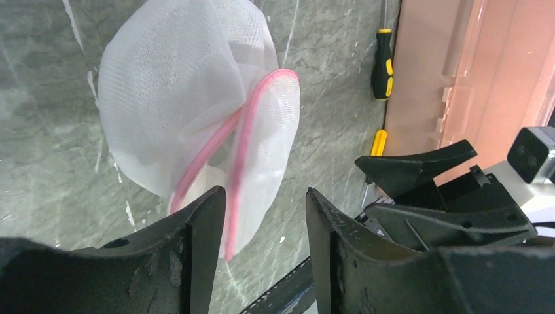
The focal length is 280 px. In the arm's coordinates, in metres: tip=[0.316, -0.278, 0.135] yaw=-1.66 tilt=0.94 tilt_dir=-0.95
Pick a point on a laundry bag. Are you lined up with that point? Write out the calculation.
Laundry bag: at (197, 93)
Going straight down, the gripper lands at: (236, 179)
Offset right in the image ~ -0.004 m
Offset up in the image ~ 0.048 m
Image right, in the arm's axes = (cos(yaw), sin(yaw)) = (cos(-1.66), sin(-1.66)) = (-0.089, -0.996)
Image up, in the arm's axes = (-sin(yaw), cos(yaw)) = (0.996, -0.089)
Move = offset right * image right + offset up * image up = -0.004 * (-0.089, -0.996) + 0.048 * (0.996, -0.089) = (0.048, 0.000) m
Goal = tip + move = (0.316, -0.278) + (0.048, 0.000) = (0.364, -0.278) m
Length of the move = sqrt(0.048**2 + 0.000**2) = 0.048 m
Lined up (within 0.02 m)? 0.048 >= 0.02, so no
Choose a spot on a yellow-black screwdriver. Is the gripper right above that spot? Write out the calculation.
Yellow-black screwdriver: at (382, 72)
Going straight down, the gripper lands at: (236, 179)
Offset right in the image ~ 0.330 m
Offset up in the image ~ 0.054 m
Image right, in the arm's axes = (cos(yaw), sin(yaw)) = (cos(-1.66), sin(-1.66)) = (-0.089, -0.996)
Image up, in the arm's axes = (-sin(yaw), cos(yaw)) = (0.996, -0.089)
Move = offset right * image right + offset up * image up = 0.330 * (-0.089, -0.996) + 0.054 * (0.996, -0.089) = (0.024, -0.333) m
Goal = tip + move = (0.316, -0.278) + (0.024, -0.333) = (0.340, -0.611) m
Length of the move = sqrt(0.024**2 + (-0.333)**2) = 0.334 m
Lined up (within 0.02 m)? 0.334 >= 0.02, so no
